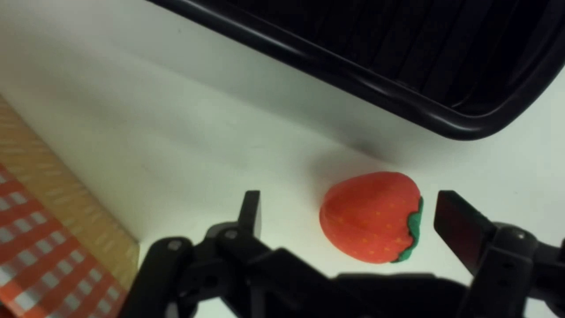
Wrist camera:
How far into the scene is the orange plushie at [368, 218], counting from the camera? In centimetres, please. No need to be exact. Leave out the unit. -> 16
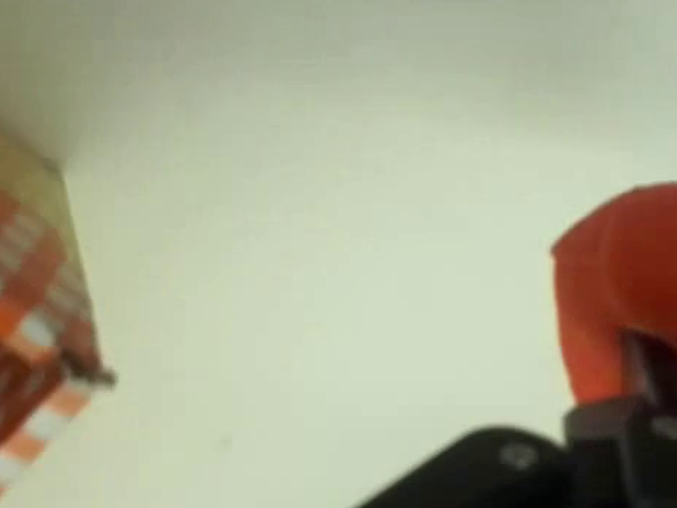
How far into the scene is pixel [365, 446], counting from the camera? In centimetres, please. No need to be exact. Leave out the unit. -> 29
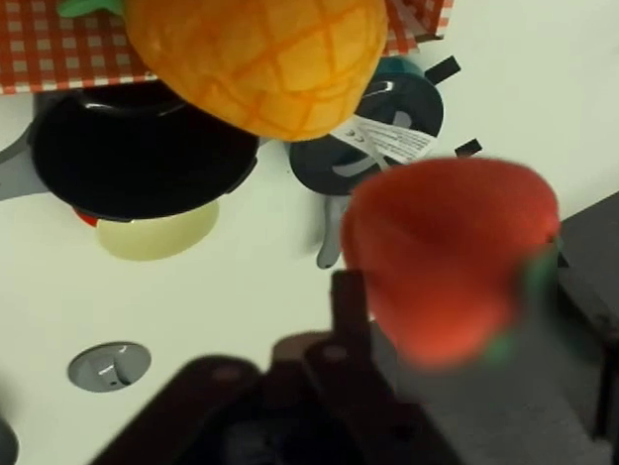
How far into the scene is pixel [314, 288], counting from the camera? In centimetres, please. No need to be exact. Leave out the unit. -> 69
